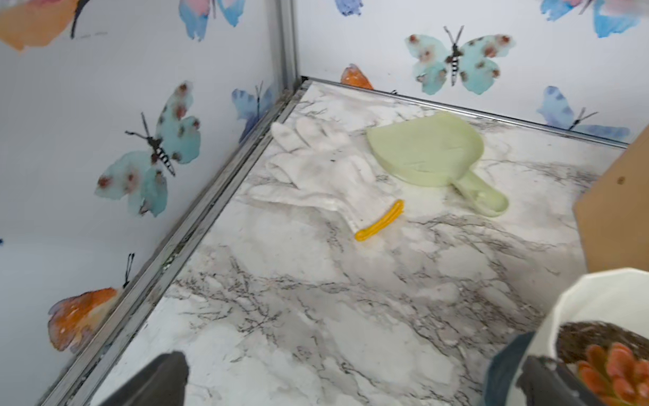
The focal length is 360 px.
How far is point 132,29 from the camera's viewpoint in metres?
0.329

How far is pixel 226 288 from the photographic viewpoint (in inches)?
13.81

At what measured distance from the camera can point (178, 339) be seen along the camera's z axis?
0.323 meters

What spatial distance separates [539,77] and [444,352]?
1.325ft

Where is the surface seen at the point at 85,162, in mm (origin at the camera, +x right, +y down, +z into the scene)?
(-205, -35, 327)

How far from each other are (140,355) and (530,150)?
1.628ft

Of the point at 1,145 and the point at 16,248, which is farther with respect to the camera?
the point at 16,248

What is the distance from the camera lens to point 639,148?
0.317 meters

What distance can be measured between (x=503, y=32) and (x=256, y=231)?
0.413m

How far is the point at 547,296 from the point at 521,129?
259mm

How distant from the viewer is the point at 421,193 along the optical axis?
0.423 m

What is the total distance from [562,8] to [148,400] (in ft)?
1.823

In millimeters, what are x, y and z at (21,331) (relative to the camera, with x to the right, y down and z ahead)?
(-238, 93, 314)

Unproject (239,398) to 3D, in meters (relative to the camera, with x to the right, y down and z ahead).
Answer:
(-0.063, 0.139, 0.295)

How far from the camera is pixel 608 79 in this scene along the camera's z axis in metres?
0.462

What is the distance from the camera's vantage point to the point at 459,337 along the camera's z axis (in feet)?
1.044

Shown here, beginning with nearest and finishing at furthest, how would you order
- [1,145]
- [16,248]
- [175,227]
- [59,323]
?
[1,145]
[16,248]
[59,323]
[175,227]

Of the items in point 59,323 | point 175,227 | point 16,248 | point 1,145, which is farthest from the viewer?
point 175,227

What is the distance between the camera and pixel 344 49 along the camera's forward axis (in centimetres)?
55.4

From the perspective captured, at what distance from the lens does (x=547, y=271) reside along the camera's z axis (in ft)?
1.165

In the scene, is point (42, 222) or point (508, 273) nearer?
point (42, 222)

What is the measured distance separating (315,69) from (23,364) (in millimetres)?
487

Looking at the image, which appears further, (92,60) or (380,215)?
(380,215)
